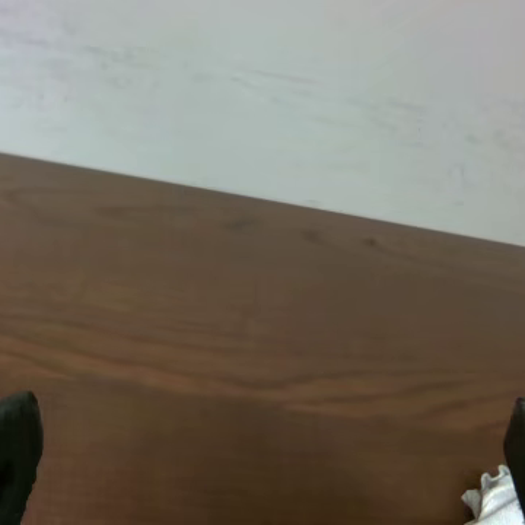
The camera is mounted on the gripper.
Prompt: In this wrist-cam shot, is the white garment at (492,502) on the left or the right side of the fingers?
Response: Right, that's it.

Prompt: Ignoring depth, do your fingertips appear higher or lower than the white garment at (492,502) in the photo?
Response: The fingertips are higher in the photo.

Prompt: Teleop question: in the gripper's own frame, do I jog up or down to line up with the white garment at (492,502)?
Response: Move the gripper down.

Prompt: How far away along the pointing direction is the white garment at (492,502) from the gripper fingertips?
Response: The white garment at (492,502) is 10.0 cm ahead.

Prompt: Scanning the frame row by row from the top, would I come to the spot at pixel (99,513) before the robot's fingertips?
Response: No.

